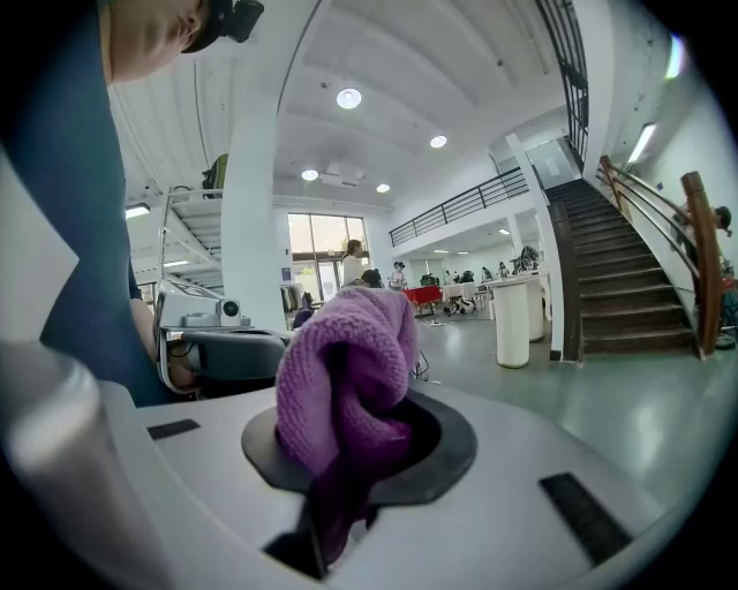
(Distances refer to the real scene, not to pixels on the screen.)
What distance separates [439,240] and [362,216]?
12.721 feet

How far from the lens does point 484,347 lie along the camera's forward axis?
1.81 meters

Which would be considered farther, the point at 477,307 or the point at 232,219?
the point at 477,307

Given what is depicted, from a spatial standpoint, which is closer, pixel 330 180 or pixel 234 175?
pixel 234 175

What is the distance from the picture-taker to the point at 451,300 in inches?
177.12

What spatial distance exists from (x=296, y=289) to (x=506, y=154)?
8840 mm

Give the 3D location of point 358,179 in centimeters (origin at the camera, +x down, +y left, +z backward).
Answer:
(-434.3, 36.0, -609.9)

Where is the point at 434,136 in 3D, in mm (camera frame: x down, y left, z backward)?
(-5132, -2224, -4449)

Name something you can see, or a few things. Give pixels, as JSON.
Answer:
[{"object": "cloth", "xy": [347, 358]}]

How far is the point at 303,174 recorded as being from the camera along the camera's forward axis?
498.5cm

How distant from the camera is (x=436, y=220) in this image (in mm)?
6261

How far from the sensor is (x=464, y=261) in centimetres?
684.6

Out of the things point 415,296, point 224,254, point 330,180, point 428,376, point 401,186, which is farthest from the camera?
point 401,186

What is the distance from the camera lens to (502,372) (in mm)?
1204

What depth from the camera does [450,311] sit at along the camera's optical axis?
14.253ft

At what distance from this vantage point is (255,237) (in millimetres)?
730

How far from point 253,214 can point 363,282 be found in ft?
3.76

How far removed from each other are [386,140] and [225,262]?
624.9 centimetres
